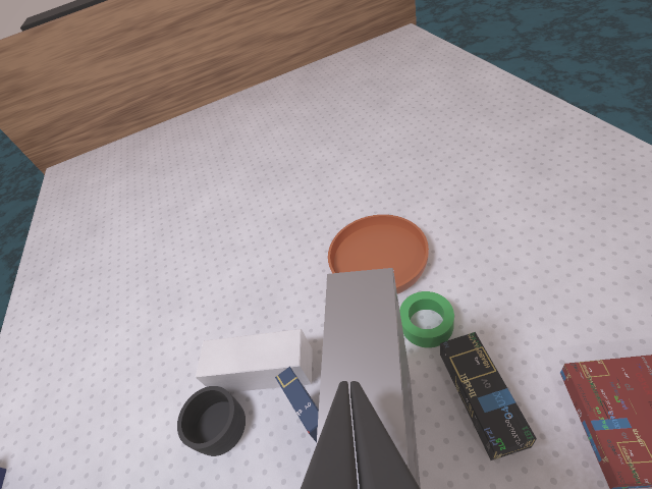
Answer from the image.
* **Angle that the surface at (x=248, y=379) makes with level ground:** 90°
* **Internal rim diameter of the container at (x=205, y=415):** 4.3 cm
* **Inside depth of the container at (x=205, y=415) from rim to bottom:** 2.6 cm
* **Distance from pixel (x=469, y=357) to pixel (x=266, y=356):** 17.0 cm
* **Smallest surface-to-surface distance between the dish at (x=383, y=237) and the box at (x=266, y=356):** 7.0 cm
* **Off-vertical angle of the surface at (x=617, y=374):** 90°
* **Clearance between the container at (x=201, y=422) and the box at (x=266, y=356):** 0.5 cm
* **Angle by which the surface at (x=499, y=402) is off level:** 0°
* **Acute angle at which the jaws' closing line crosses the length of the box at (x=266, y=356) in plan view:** 1°
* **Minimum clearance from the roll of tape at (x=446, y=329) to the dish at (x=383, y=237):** 1.6 cm
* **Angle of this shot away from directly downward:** 43°
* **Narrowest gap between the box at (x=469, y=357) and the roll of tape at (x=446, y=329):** 0.9 cm
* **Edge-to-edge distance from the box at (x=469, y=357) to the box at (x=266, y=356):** 11.8 cm
